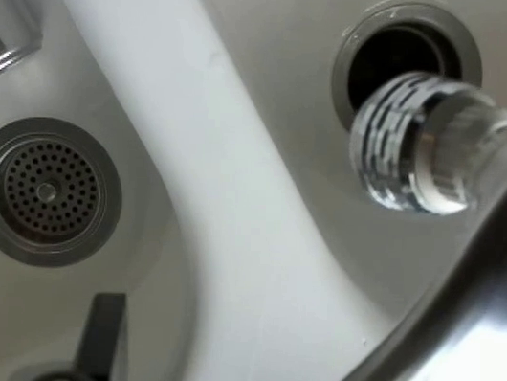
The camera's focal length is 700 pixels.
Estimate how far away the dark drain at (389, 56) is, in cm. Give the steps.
Physical size ≈ 10.9 cm
Edge pixels: (331, 75), (469, 31)
Size in the image = √((469 - 331)² + (75 - 31)²) = 145 px
Depth = focal length × physical size / size in the image = 700 × 10.9 / 145 = 52.6 cm
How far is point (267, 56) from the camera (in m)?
0.540
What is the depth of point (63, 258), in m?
0.544
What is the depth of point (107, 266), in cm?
54.4
